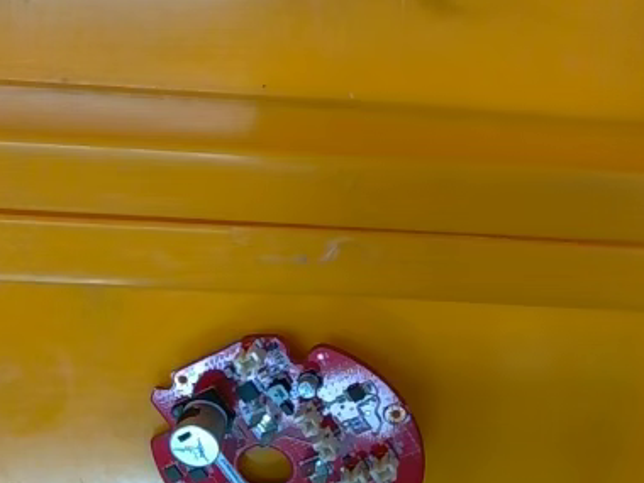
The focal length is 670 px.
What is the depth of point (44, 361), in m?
0.218
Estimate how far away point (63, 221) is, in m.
0.138
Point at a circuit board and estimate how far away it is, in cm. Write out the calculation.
Pixel: (346, 439)
Endpoints: (153, 450), (422, 450)
Apparent size = 422 - 153 = 269 px
Real size ≈ 9.1 cm
Distance from the camera = focal length · real size / apparent size = 670 · 9.1 / 269 = 22.7 cm
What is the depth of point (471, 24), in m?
0.187
